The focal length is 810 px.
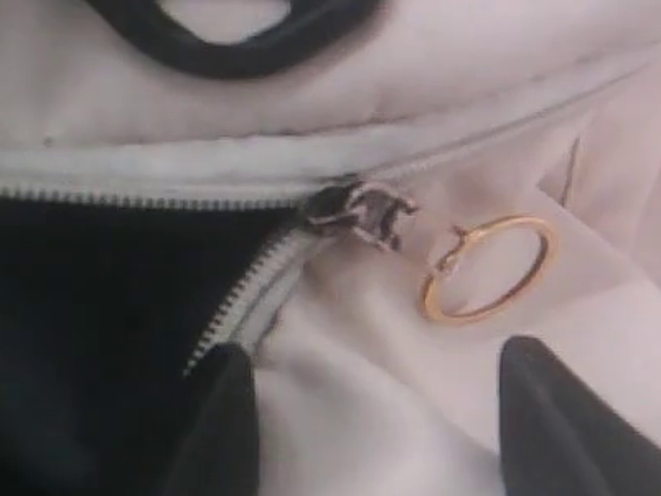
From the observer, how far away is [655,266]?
24.2 centimetres

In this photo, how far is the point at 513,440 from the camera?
109 millimetres

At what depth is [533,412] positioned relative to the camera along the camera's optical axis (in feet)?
0.32

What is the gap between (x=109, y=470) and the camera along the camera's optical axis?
0.09 meters

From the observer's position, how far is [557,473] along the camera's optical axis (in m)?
0.09

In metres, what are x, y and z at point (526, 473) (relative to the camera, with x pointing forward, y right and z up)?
(0.104, 0.025, -0.028)

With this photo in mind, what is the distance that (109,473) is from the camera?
0.09 m

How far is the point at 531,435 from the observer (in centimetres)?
9.9

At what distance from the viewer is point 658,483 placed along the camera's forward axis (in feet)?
0.26

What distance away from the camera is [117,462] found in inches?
3.52
